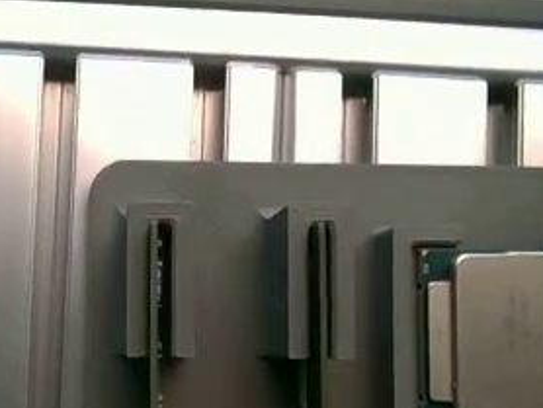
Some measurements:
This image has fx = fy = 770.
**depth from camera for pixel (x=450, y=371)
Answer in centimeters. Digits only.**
19.0

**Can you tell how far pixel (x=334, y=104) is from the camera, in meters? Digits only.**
0.218

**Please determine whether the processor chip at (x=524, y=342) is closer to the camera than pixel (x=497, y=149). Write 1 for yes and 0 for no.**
1

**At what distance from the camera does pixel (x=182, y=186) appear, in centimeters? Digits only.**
19.8

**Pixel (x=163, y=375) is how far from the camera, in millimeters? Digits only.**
187

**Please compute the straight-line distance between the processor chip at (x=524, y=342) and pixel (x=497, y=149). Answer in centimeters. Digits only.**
5.9

